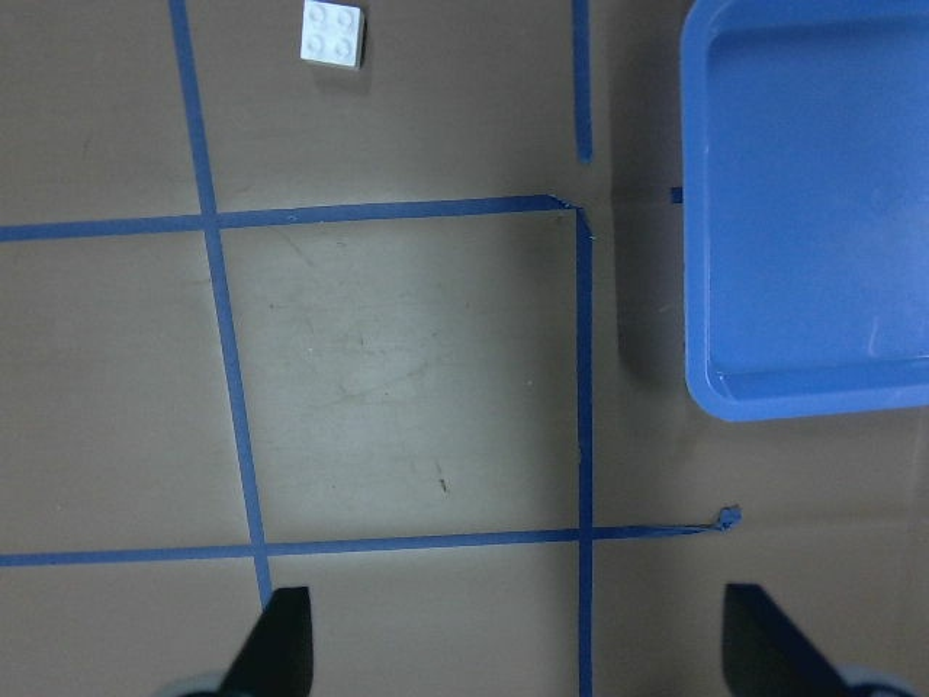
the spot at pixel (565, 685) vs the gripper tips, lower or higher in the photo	lower
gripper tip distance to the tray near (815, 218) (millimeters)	377
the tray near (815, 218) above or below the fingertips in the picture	above
